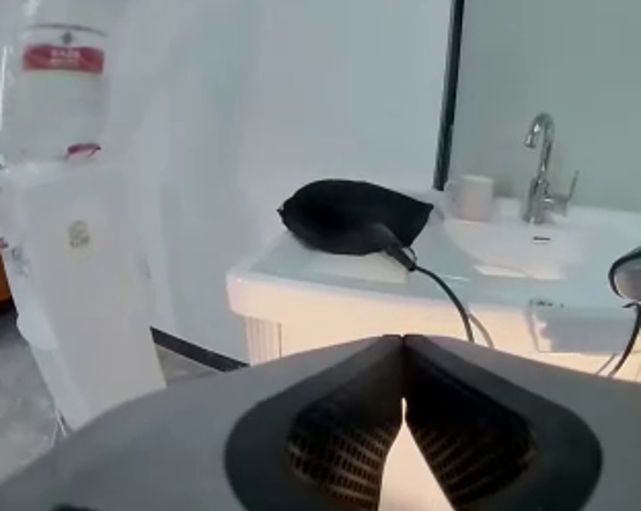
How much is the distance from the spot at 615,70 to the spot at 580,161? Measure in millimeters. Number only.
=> 287
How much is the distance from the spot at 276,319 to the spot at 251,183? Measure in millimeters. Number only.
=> 623
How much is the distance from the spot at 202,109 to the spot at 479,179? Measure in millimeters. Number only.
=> 839
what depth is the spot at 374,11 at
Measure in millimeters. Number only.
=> 623
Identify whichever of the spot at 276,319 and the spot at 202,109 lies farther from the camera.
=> spot at 202,109
